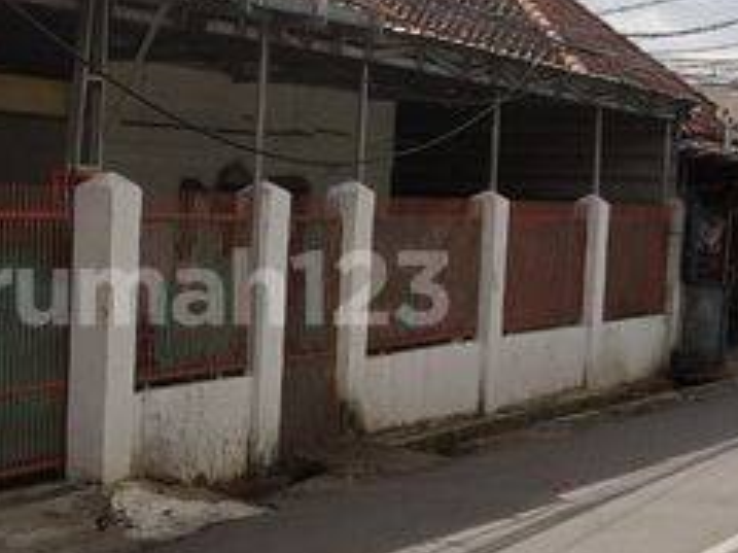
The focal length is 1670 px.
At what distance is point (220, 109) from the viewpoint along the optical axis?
17160 mm

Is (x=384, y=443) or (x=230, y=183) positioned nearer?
(x=384, y=443)

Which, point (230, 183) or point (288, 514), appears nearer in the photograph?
point (288, 514)

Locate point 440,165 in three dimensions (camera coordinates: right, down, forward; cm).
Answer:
(90, -145, 2210)

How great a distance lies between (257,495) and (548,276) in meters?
7.16

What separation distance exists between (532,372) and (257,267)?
596 centimetres

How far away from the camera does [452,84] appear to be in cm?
1748

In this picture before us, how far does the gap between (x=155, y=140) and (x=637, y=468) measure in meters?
5.94

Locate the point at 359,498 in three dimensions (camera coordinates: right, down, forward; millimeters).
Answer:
(-72, 1498, 11364)

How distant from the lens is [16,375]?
10292mm

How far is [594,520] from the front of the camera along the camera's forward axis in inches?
413

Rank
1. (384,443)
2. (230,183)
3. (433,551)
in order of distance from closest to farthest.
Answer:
(433,551)
(384,443)
(230,183)

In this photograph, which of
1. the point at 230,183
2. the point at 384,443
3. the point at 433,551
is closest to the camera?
the point at 433,551

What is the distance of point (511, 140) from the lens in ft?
70.9

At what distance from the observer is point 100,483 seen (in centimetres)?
1050

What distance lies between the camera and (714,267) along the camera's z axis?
2401 centimetres

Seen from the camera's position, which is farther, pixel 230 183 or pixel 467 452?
pixel 230 183

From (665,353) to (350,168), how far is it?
5591mm

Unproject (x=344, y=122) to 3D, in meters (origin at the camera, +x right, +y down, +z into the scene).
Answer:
(-0.30, -1.76, 19.18)

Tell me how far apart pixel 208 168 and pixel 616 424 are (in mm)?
4824

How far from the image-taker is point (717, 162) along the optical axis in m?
23.6

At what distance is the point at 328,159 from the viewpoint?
62.4ft

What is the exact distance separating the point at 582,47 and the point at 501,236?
768 cm
